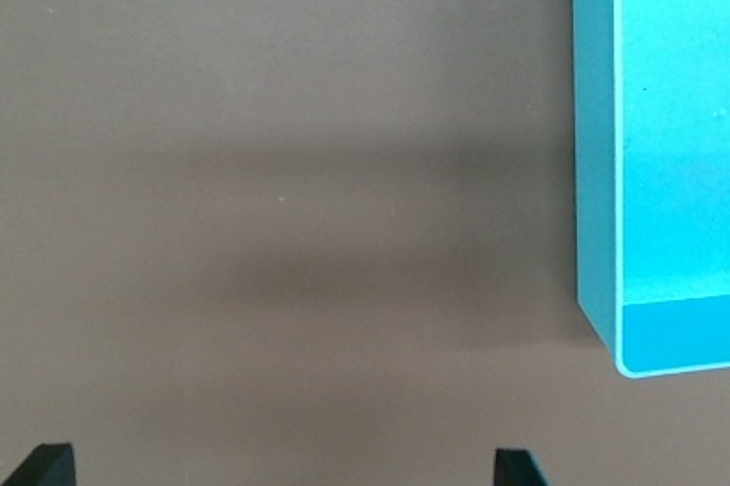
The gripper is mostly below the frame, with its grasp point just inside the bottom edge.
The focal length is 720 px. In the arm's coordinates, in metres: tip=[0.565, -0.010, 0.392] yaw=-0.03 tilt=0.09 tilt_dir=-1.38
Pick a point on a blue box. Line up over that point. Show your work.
Blue box: at (596, 133)
Spot straight below the gripper: (308, 180)
Offset right in the picture ≈ 0.200 m
Offset up in the picture ≈ 0.039 m
Picture right, in the arm's axes = (cos(yaw), sin(yaw)) = (cos(-0.03), sin(-0.03)) = (1.000, -0.030)
Picture up, in the arm's axes = (-sin(yaw), cos(yaw)) = (0.030, 1.000)
Move = offset right × picture right + offset up × picture up = 0.200 × (1.000, -0.030) + 0.039 × (0.030, 1.000) = (0.201, 0.033) m
Target = tip + move = (0.565, -0.010) + (0.201, 0.033) = (0.766, 0.023) m
Length of the move = √(0.201² + 0.033²) = 0.204 m
Lined up before moving (within 0.02 m)? 0.204 ≥ 0.02, so no
